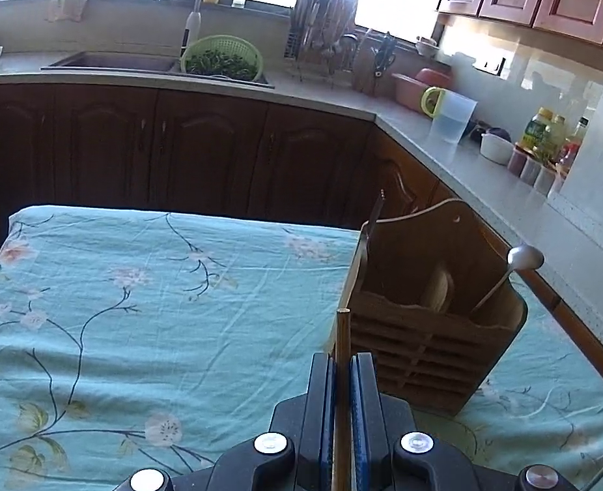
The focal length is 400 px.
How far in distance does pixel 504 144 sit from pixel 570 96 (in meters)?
0.333

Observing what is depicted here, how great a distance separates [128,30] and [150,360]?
5.510ft

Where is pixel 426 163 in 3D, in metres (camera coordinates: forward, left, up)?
(1.041, -0.333, 0.223)

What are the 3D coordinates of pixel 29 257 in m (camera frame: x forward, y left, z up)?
(0.415, 0.336, -0.010)

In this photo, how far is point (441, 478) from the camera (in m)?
0.054

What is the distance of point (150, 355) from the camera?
35.3 centimetres

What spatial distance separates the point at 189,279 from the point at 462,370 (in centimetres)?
31.4

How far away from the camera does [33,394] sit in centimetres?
27.7

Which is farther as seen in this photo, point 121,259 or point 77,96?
point 77,96

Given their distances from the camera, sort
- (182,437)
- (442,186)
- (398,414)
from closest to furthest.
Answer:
(398,414) < (182,437) < (442,186)

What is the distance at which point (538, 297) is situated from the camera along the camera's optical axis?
0.645 m

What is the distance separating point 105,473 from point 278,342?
22.0 cm

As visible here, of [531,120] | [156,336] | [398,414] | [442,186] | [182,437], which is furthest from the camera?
[531,120]

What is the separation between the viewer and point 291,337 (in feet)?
1.377

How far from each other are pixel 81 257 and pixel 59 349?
15.1 cm

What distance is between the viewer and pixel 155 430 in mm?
289

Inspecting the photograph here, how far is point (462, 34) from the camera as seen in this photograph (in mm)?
1737

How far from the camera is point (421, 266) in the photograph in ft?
1.144

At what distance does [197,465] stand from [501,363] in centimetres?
37.9

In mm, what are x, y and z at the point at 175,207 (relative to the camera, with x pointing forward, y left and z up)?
(1392, 450, 139)

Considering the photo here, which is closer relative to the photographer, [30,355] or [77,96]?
[30,355]

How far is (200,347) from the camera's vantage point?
1.239ft

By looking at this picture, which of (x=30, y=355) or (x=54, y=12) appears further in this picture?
(x=54, y=12)
